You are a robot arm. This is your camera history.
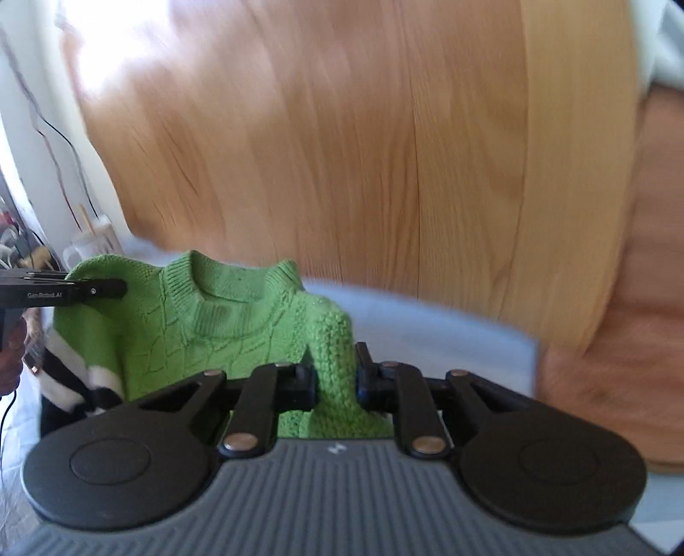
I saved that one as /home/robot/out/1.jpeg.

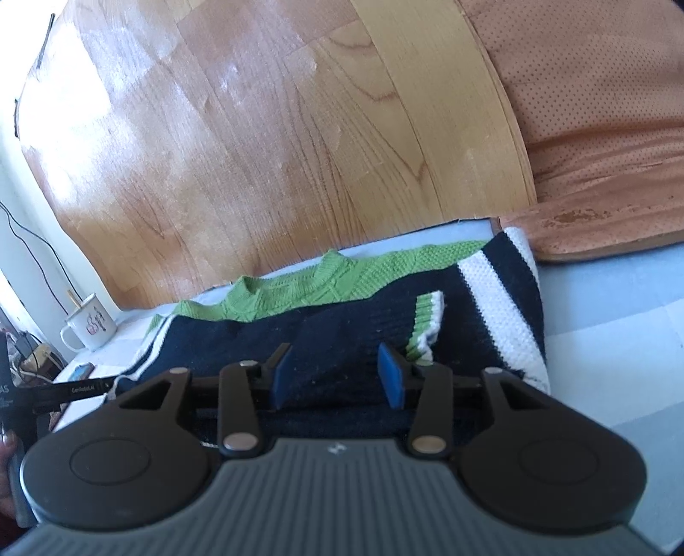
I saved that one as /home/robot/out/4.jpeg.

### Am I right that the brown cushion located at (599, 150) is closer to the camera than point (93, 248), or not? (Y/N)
Y

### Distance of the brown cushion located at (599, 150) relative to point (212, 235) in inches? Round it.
roughly 15in

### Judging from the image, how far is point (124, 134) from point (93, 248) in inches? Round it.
roughly 9in

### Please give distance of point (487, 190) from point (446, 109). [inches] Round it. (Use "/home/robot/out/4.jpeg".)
roughly 3in

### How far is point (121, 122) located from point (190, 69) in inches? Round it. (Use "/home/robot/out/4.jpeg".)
roughly 5in

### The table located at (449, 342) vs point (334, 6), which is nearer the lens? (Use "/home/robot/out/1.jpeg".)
point (334, 6)

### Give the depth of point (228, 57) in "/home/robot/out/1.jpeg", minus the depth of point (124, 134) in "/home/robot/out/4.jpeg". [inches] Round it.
-2in

